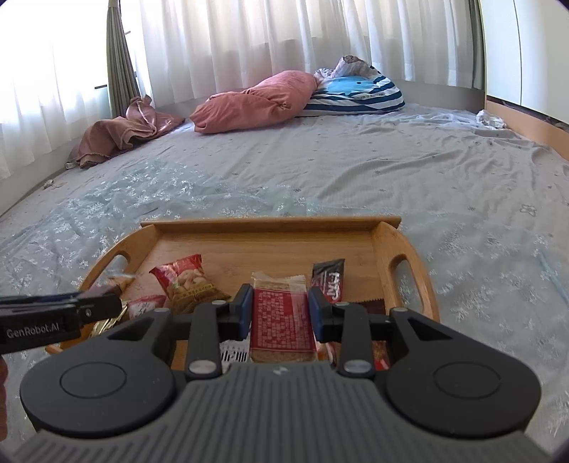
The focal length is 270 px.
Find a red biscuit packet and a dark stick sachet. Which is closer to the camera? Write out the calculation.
Red biscuit packet: at (280, 320), depth ≈ 12.5 cm
Dark stick sachet: at (328, 281), depth ≈ 25.0 cm
Compare the depths: 12.5 < 25.0
Closer: red biscuit packet
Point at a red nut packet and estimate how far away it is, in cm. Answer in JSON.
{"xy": [187, 281], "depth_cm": 23.3}
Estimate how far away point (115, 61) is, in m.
1.211
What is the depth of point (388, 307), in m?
0.223
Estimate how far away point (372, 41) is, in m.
1.172
